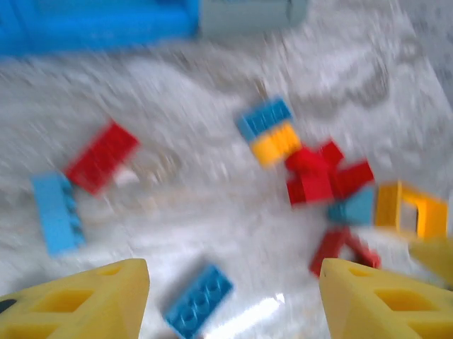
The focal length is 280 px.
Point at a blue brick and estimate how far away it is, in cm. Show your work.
Pixel: (199, 301)
Edge pixels: (185, 291), (212, 314)
Apparent size = √((212 − 185)² + (314 − 291)²) = 35 px
Actual size ≈ 3.3 cm
Depth = focal length × actual size / apparent size = 280 × 3.3 / 35 = 26.4 cm
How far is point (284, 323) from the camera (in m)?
0.297
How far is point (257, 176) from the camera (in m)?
0.326
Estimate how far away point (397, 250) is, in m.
0.381
